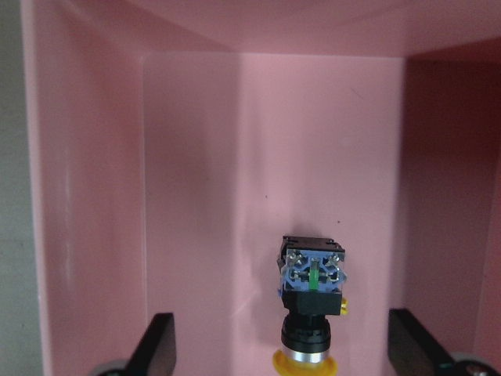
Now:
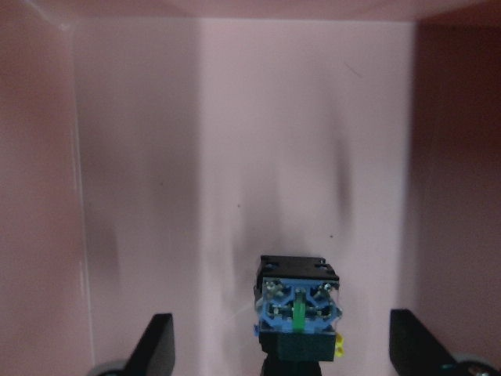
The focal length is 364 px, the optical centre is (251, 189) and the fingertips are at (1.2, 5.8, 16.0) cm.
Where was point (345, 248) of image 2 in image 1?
[349, 232]
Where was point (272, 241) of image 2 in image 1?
[292, 225]
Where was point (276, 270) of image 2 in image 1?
[296, 245]
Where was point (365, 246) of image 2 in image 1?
[366, 230]
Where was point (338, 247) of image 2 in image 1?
[344, 231]
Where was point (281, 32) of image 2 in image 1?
[302, 64]
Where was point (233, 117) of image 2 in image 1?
[265, 129]
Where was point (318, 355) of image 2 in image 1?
[328, 310]
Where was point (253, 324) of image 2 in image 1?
[277, 289]
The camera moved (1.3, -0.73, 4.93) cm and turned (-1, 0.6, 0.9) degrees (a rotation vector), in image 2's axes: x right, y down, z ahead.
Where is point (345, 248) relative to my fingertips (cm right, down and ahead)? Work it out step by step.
Match in image 1: (349, 232)
Lens distortion: small
With the camera's turn undone = (349, 232) rotated by (1, -0.6, -0.9) degrees = (345, 224)
Shift in y = 224 − 248 = -24 px
Pixels from centre = 224 − 189 = 35 px
Depth = (focal length × move down − pixels from centre × move ahead) / shift = (364 × (-0.73) − 35 × 4.93) / (-24) = (-265.72 − 172.55) / (-24) = -438.27 / (-24) = 18.3 cm
Right of the camera = (x − centre x) × depth / focal length = (345 − 251) × 18.3 / 364 = 4.7 cm
Down from the camera = (y − centre y) × depth / focal length = (248 − 189) × 18.3 / 364 = 3.0 cm
From the fingertips = (right, down, depth) − fingertips = (4.7, 3.0, 18.3) − (1.2, 5.8, 16.0) = (3.5, -2.8, 2.3) cm
Between the fingers? no
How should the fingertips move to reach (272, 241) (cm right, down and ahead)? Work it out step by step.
Match in image 1: (292, 225)
Lens distortion: small
With the camera's turn undone = (292, 225) rotated by (1, -0.6, -0.9) degrees = (289, 218)
Shift in y = 218 − 241 = -23 px
Pixels from centre = 218 − 189 = 29 px
Depth = (focal length × move down − pixels from centre × move ahead) / shift = (364 × (-0.73) − 29 × 4.93) / (-23) = (-265.72 − 142.97) / (-23) = -408.69 / (-23) = 17.8 cm
Right of the camera = (x − centre x) × depth / focal length = (272 − 251) × 17.8 / 364 = 1.0 cm
Down from the camera = (y − centre y) × depth / focal length = (241 − 189) × 17.8 / 364 = 2.5 cm
From the fingertips = (right, down, depth) − fingertips = (1.0, 2.5, 17.8) − (1.2, 5.8, 16.0) = (-0.2, -3.3, 1.8) cm
Between the fingers? no
